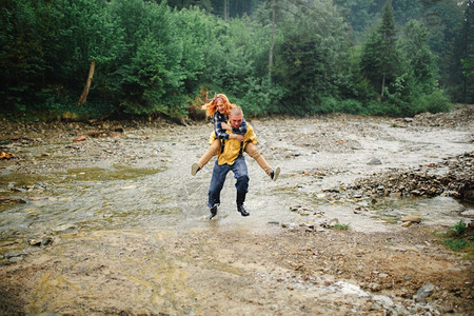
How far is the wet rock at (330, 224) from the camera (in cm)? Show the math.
Opposite edges: (319, 226), (339, 221)
Physical size ≈ 38.5 cm
Apparent size = √((339 - 319)² + (226 - 221)²) = 21 px
Focal length ≈ 300 px
Distance = focal length · physical size / apparent size = 300 · 38.5 / 21 = 550.0 cm
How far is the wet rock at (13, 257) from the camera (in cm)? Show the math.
Opposite edges: (3, 256), (27, 253)
Physical size ≈ 35.0 cm
Apparent size = √((27 - 3)² + (256 - 253)²) = 24 px
Distance = focal length · physical size / apparent size = 300 · 35.0 / 24 = 437.5 cm
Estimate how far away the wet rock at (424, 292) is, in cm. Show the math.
Opposite edges: (432, 284), (415, 301)
Physical size ≈ 25.4 cm
Apparent size = √((432 - 415)² + (301 - 284)²) = 24 px
Distance = focal length · physical size / apparent size = 300 · 25.4 / 24 = 317.5 cm
